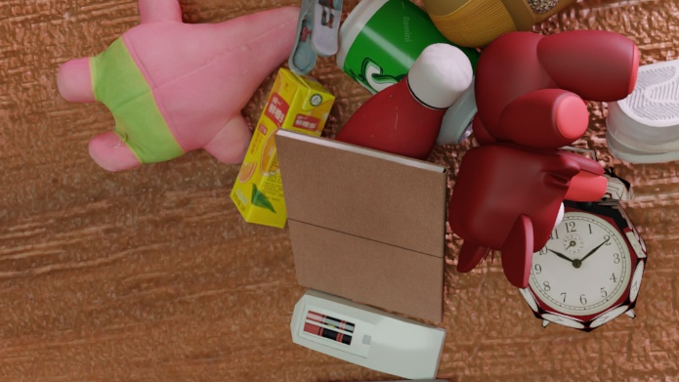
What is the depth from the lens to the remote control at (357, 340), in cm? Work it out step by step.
Opposite edges: (292, 315), (440, 358)
Real size parallel to the image plane ≈ 14.1 cm
Size in the image = √((440 - 292)² + (358 - 315)²) = 154 px
Focal length ≈ 900 px
Distance from the camera = focal length × real size / size in the image = 900 × 14.1 / 154 = 82.4 cm
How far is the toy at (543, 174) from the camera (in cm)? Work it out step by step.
Opposite edges: (583, 30), (516, 287)
Real size parallel to the image plane ≈ 20.4 cm
Size in the image = √((583 - 516)² + (287 - 30)²) = 266 px
Distance from the camera = focal length × real size / size in the image = 900 × 20.4 / 266 = 69.0 cm
